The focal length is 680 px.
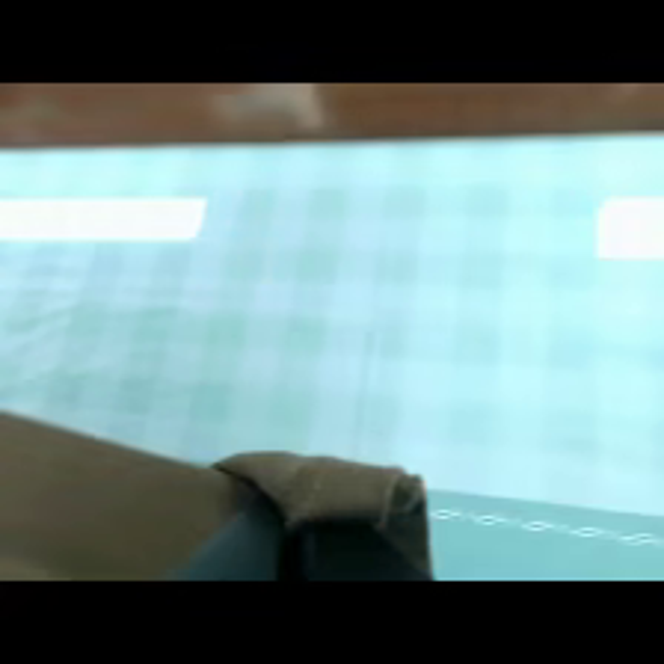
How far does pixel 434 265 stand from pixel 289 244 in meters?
0.149

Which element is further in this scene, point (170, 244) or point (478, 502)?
point (170, 244)

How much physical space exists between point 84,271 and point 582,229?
51.0 centimetres

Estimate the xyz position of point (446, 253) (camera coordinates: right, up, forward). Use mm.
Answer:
(151, 111, 651)

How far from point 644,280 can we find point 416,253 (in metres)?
0.200

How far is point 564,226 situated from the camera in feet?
2.095

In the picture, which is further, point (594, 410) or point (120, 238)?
point (120, 238)

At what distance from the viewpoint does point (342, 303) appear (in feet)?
2.138

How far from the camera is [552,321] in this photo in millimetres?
597

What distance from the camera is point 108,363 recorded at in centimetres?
68.7

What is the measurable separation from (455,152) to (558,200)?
0.113 metres

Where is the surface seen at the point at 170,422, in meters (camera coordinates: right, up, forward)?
(-0.111, -0.051, 0.641)

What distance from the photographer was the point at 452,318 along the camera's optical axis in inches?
24.33

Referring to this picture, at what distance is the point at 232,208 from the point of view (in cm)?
73.4

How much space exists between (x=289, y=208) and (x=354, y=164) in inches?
3.36

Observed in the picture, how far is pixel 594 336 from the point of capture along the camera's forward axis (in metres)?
0.580

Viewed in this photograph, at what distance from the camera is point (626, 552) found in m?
0.499

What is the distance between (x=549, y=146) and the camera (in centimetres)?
66.7

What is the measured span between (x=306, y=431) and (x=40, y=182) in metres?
0.468

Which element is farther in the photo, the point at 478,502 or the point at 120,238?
the point at 120,238

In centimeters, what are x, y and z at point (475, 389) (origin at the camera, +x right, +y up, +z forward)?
(16.2, -1.8, 58.5)
